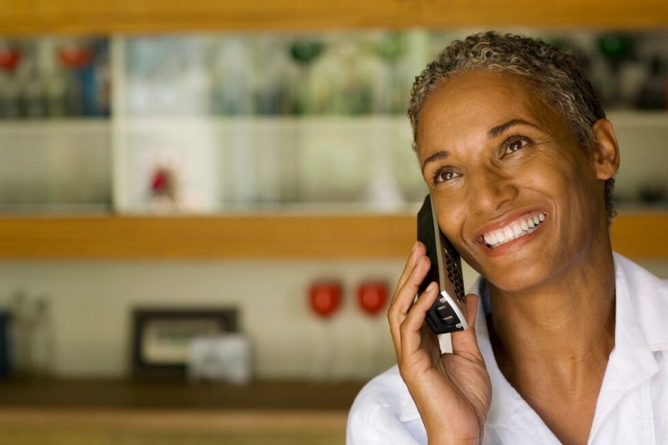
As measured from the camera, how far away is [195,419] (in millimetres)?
2453

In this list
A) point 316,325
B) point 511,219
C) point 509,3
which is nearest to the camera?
point 511,219

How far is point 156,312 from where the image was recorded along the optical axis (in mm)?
2953

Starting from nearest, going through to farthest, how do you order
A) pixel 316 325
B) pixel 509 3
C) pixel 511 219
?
pixel 511 219, pixel 509 3, pixel 316 325

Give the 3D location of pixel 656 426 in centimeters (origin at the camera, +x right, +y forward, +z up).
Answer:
(40, 112, -25)

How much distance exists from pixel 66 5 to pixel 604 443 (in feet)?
6.79

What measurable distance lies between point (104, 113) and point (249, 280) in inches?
28.0

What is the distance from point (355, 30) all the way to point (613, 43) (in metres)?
0.74

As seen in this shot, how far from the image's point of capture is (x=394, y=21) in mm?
2531

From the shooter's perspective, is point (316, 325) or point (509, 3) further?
point (316, 325)

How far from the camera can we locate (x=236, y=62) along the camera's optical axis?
266 centimetres

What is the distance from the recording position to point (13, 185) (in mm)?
2740

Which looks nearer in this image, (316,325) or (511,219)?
(511,219)

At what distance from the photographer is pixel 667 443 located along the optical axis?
1114mm

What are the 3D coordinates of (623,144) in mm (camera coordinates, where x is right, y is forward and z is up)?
(826, 2565, 223)

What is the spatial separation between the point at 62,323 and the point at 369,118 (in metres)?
1.27

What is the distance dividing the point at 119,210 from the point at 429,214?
1.60m

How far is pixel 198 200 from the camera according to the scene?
2.65 metres

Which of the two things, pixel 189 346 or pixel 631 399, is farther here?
pixel 189 346

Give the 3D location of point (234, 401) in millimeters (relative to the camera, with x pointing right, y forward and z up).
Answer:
(-285, 2577, -513)

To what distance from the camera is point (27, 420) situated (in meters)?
2.53

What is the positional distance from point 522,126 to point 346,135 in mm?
1494

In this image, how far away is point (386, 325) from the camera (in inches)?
115
